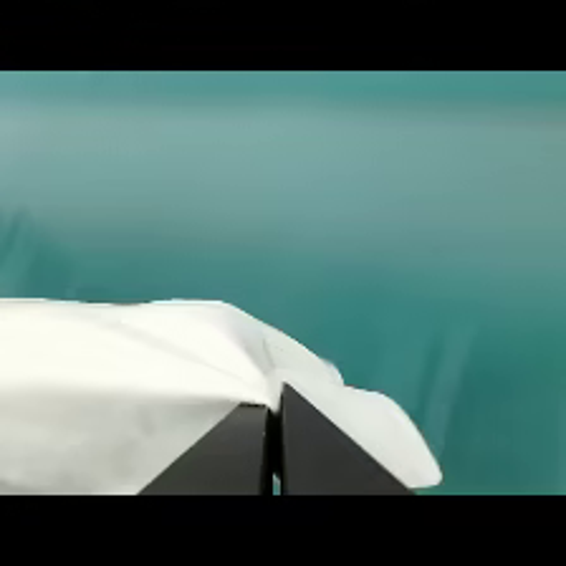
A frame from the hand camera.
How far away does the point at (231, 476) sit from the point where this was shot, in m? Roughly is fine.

0.11 m

